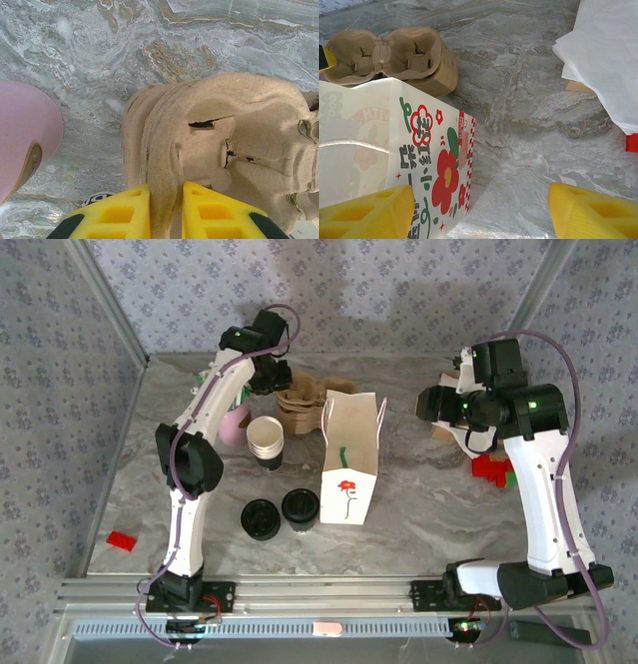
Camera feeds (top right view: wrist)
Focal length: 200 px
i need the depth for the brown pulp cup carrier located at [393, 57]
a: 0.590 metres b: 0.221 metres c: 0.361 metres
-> c: 0.361 metres
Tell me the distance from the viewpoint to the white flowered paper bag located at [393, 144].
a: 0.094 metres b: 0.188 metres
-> b: 0.188 metres
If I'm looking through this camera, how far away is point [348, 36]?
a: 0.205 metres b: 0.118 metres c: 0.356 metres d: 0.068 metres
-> c: 0.356 metres
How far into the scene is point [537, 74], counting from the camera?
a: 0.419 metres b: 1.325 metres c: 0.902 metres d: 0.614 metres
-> a: 0.419 metres
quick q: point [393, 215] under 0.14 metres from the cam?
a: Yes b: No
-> a: Yes
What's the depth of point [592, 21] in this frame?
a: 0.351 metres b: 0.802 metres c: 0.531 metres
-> a: 0.351 metres
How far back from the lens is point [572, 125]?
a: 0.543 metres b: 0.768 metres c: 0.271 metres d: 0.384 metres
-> d: 0.384 metres
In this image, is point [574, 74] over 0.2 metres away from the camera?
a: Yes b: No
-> a: Yes
